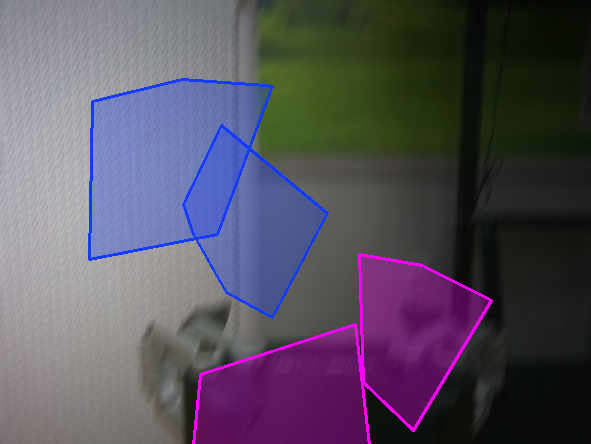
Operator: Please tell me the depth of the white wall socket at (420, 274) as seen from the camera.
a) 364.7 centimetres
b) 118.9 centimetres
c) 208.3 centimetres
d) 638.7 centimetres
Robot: b
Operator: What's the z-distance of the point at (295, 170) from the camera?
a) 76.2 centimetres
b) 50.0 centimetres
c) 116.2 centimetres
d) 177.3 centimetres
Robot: c
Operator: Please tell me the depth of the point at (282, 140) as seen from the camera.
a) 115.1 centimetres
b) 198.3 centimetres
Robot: a
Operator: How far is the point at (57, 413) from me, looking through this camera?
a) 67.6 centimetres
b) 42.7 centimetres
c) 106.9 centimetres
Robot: a
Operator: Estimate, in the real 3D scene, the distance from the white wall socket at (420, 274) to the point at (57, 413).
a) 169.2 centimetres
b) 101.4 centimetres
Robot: b
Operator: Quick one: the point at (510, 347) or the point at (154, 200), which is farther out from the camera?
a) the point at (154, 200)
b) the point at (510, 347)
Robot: b
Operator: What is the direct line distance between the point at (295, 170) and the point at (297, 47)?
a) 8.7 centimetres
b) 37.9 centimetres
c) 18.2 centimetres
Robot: b
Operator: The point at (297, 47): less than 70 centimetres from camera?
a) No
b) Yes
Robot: a
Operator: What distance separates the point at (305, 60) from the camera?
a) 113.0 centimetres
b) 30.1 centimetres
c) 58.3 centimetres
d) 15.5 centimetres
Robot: a
